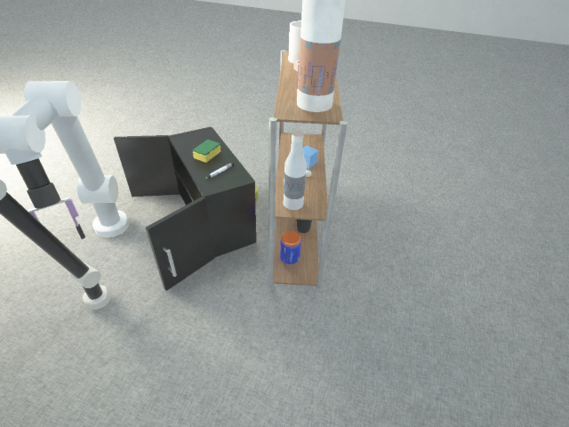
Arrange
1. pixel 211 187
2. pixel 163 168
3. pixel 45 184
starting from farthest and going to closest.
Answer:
pixel 163 168, pixel 211 187, pixel 45 184

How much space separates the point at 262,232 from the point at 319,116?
2.176 feet

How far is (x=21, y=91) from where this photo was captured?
230.0 centimetres

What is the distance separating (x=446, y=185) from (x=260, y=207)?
0.88 metres

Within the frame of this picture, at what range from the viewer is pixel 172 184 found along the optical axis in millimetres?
1532

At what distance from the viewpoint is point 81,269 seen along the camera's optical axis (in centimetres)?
102.9

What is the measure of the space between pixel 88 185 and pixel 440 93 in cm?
225.5

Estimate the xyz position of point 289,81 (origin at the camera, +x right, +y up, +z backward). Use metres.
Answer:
(0.014, 0.365, -1.003)

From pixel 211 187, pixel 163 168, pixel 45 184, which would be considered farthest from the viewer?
pixel 163 168

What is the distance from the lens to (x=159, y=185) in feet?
5.01

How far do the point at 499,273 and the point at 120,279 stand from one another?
132.3cm

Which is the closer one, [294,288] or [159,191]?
[294,288]

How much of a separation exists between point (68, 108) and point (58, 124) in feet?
0.25

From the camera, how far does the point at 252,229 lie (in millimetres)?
1320

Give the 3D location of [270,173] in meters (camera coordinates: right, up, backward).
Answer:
(-0.035, 0.101, -0.926)

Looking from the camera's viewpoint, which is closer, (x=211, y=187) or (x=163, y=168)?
(x=211, y=187)

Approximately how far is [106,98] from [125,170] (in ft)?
3.54

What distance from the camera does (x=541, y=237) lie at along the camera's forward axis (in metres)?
1.45

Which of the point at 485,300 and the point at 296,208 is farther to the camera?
the point at 485,300

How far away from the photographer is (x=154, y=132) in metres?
1.96

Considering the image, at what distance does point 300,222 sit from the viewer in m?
1.37

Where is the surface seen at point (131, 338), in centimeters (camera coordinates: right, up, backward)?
(-45.1, -36.7, -106.7)

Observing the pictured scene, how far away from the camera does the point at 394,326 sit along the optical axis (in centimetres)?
112.5
